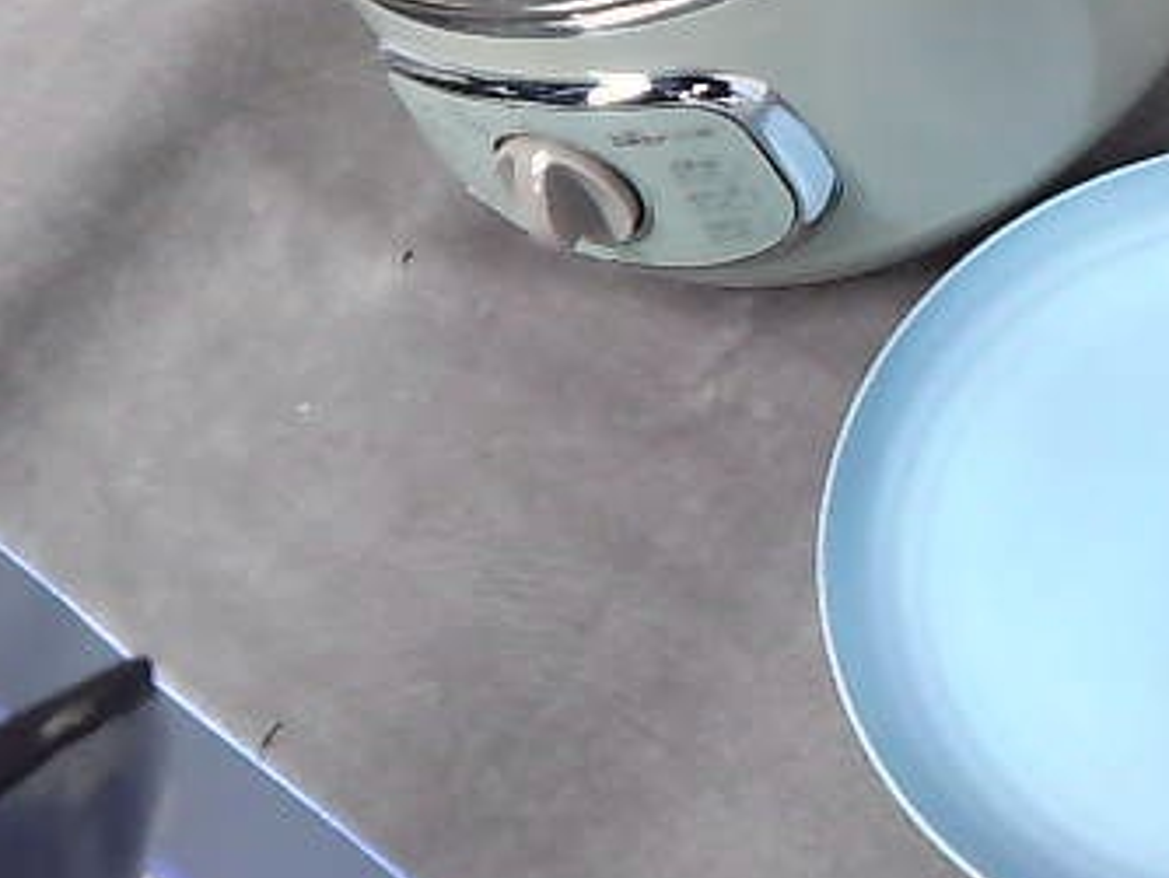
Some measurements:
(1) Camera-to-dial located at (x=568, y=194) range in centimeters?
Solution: 38.3
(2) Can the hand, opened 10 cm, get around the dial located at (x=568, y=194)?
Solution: yep
